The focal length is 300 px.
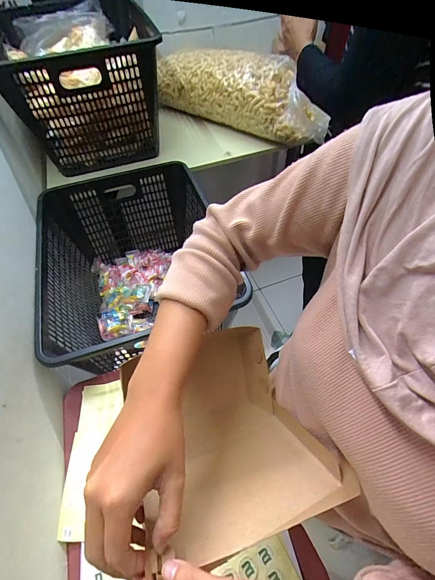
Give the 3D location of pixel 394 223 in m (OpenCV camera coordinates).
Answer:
(0.125, -0.047, 0.212)

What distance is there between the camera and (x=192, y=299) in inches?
11.15

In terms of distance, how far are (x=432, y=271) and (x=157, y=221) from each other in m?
0.951

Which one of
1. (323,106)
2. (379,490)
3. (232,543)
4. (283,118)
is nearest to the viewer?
(379,490)

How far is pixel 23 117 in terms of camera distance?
779mm

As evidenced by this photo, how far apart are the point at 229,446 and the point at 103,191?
0.834 metres

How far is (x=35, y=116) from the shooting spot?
78.9 cm

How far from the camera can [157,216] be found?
3.395 ft

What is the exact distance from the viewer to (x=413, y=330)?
202mm

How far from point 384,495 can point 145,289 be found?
84.9 cm

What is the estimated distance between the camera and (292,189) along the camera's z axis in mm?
261

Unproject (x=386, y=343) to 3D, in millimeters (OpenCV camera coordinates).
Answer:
(123, 39, 218)

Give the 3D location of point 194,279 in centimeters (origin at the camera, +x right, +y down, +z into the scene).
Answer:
(-2.2, -1.1, 29.4)

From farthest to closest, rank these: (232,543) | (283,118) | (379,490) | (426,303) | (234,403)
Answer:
(283,118) > (234,403) > (232,543) > (379,490) > (426,303)

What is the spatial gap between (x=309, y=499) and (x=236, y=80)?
3.484ft

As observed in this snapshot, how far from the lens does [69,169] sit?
3.068 feet

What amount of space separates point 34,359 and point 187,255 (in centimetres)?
41.4

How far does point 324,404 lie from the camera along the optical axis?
0.257 metres

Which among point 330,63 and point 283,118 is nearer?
point 330,63

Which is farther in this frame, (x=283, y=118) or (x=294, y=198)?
(x=283, y=118)

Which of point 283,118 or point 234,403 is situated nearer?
point 234,403

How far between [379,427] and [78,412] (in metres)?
0.573

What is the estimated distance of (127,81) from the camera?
30.72 inches
